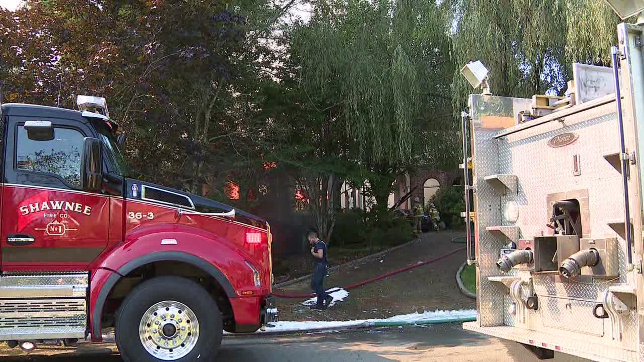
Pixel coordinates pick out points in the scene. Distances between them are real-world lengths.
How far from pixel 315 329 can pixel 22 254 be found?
4620mm

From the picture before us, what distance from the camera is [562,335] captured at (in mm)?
5270

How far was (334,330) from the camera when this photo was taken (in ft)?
29.0

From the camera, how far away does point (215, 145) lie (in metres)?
12.1

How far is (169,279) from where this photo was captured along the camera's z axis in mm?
5781

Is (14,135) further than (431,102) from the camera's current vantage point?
No

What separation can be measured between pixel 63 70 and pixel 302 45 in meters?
6.19

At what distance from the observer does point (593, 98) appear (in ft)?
18.0

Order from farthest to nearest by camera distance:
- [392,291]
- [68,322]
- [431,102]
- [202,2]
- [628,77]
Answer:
[431,102]
[392,291]
[202,2]
[68,322]
[628,77]

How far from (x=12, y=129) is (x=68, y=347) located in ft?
11.2

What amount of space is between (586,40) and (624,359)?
302 inches

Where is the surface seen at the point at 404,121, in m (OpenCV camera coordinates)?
(1.93, -1.41, 13.00)

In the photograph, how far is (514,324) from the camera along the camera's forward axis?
5.95 m

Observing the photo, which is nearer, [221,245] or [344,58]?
[221,245]

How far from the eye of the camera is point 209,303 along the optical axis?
5707 millimetres

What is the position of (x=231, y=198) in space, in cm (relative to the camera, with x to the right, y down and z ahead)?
(-220, 42, 1348)

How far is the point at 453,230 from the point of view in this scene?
2322 cm

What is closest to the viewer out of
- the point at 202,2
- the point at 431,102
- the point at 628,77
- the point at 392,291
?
the point at 628,77

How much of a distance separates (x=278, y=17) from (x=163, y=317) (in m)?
9.44

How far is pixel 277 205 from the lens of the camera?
1652cm

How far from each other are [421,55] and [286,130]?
3.81 m

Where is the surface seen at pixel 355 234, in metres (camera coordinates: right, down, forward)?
(1.13, 1.80, 18.59)

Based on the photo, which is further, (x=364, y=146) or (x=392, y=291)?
(x=364, y=146)
